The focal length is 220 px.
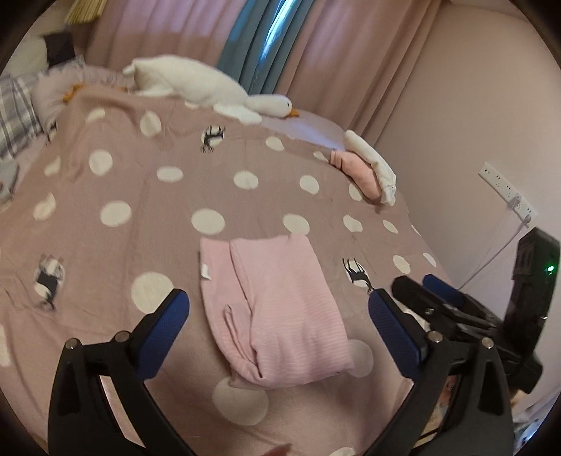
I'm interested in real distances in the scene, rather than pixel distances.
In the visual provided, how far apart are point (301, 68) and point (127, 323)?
4.799ft

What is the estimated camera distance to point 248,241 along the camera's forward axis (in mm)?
373

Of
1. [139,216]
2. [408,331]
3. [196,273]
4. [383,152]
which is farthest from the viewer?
[383,152]

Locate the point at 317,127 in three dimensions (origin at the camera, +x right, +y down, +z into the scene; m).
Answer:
(0.200, -0.566, 1.091)

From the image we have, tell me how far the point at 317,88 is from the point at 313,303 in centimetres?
138.0

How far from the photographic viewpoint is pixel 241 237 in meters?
0.403

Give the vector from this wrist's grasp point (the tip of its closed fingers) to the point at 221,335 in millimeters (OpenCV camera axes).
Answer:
(-70, 89, 93)

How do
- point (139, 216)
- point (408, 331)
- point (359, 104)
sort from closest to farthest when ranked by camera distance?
point (408, 331), point (139, 216), point (359, 104)

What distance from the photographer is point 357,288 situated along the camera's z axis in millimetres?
415

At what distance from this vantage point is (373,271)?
47.9cm

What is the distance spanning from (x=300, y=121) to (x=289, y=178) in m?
0.644

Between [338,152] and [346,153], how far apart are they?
0.027 m

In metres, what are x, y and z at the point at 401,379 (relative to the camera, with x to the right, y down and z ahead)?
(0.218, 0.271, 0.273)

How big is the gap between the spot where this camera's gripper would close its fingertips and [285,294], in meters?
0.211

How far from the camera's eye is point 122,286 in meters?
0.239

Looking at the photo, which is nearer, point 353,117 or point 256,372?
point 256,372

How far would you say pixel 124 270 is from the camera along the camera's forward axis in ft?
0.847

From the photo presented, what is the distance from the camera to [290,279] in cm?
35.2

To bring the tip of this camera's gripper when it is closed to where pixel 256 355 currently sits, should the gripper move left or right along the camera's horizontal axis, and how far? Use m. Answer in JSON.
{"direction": "left", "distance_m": 0.028}

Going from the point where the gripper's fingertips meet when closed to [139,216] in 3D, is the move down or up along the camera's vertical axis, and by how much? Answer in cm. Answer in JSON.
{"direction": "up", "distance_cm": 6.0}

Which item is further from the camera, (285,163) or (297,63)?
(297,63)

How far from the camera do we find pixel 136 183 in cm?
39.8

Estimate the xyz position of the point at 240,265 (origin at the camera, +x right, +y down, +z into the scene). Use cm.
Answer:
(-6.5, 5.7, 33.5)

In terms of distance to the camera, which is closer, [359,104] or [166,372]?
[166,372]

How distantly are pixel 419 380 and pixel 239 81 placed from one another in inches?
56.59

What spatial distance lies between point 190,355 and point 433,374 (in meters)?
0.259

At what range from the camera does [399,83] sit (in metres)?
1.175
